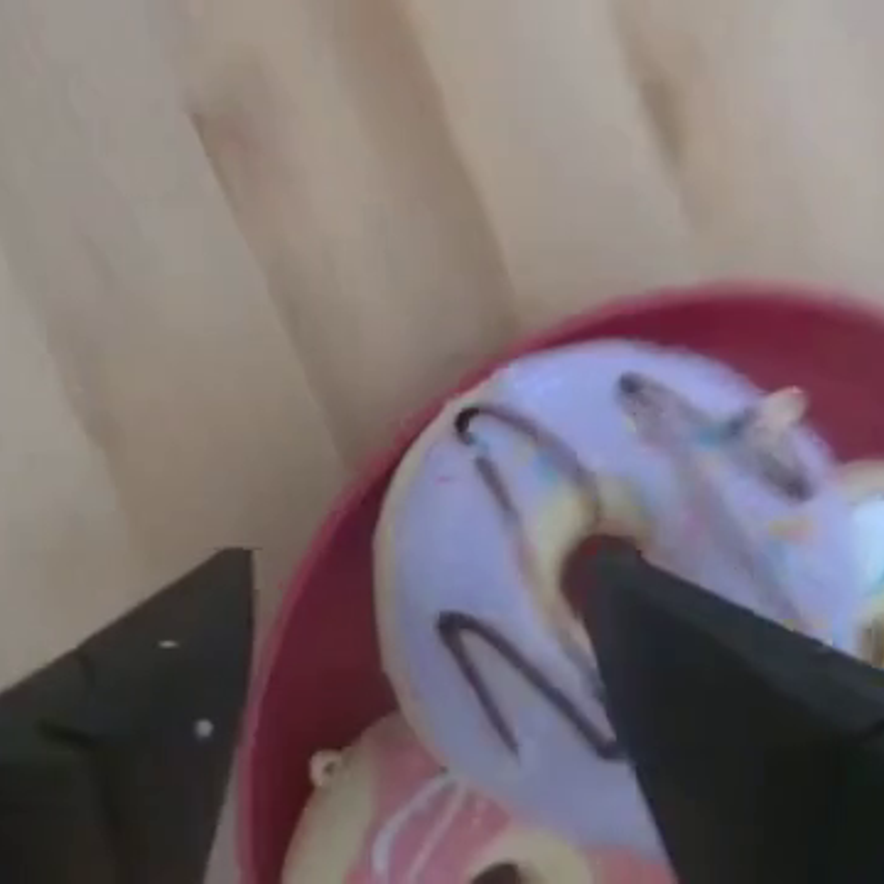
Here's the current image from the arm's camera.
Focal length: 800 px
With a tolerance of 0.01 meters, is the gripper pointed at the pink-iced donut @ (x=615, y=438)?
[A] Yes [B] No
B
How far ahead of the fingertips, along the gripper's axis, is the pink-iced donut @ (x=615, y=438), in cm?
1.2 centimeters.
